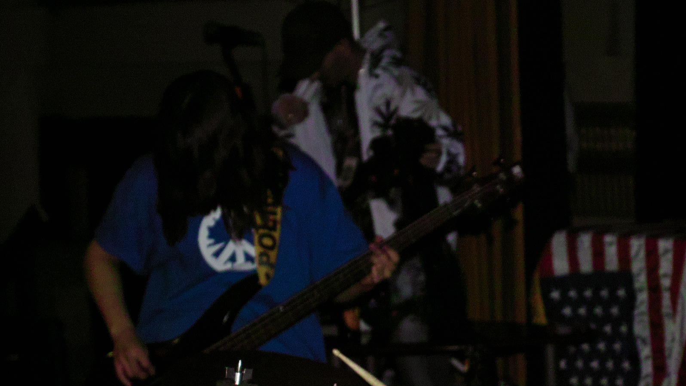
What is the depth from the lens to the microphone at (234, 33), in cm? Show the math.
Edge pixels: (202, 31), (264, 43)
Actual span parallel to the image plane: about 14.1 cm
Span in pixels = sqrt((264 - 202)^2 + (43 - 31)^2) = 63 px
Focal length: about 2680 px
Distance from the camera = focal length * actual span / span in pixels = 2680 * 14.1 / 63 = 599.8 cm
